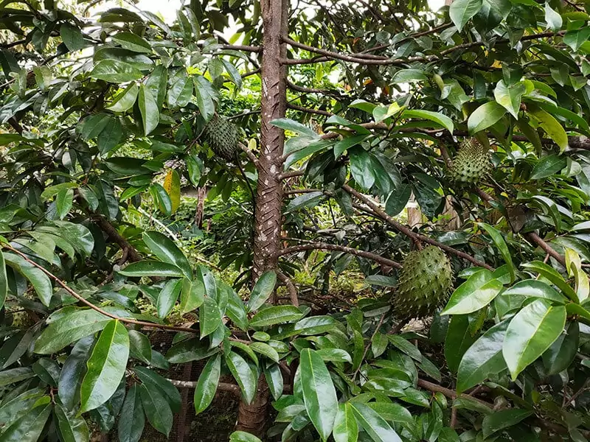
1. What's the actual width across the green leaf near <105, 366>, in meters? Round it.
0.06 m.
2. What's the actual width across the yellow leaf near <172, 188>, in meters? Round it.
0.04 m.
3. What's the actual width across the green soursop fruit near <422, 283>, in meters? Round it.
0.13 m.
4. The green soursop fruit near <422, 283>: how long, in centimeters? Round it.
18 cm.
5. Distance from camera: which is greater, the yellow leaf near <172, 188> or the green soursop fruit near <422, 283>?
The yellow leaf.
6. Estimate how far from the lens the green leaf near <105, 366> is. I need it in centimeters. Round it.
79 cm.
